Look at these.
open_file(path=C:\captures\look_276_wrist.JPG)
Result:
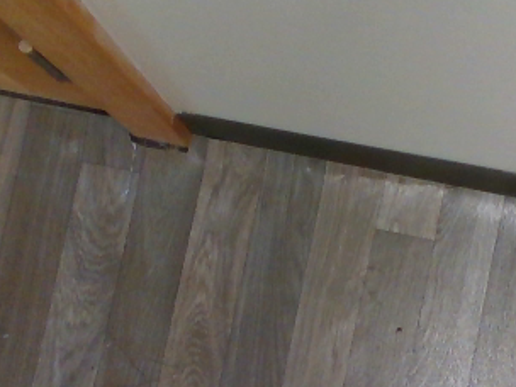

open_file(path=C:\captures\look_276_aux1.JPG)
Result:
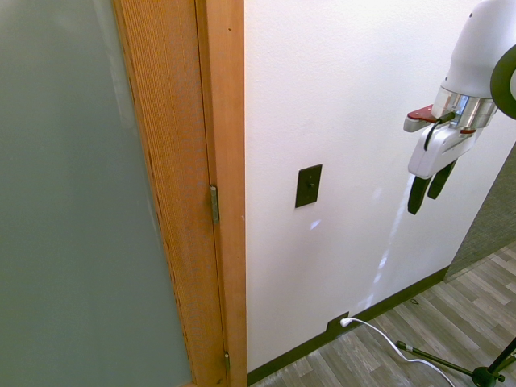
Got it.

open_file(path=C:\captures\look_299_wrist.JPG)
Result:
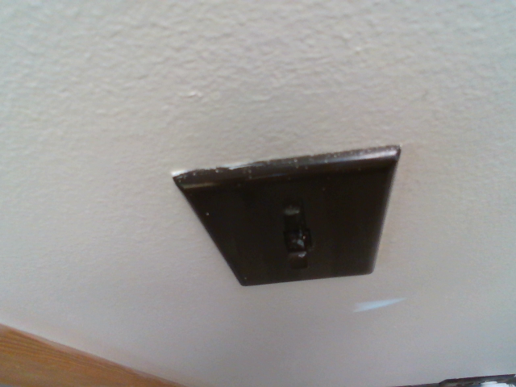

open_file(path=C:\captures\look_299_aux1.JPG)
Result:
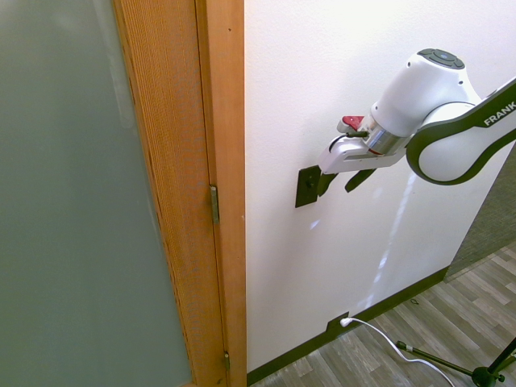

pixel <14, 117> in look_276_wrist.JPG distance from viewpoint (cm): 119.8
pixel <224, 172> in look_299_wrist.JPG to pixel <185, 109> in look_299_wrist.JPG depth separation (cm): 2.3
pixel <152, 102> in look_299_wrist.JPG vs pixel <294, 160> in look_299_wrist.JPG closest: pixel <152, 102> in look_299_wrist.JPG
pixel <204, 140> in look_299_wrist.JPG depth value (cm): 12.8
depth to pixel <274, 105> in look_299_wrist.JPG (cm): 11.8
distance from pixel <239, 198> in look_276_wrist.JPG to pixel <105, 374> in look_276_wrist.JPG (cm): 24.5
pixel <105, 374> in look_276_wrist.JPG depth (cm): 115.1
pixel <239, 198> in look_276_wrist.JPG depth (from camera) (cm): 115.7
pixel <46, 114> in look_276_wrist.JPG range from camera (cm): 119.4
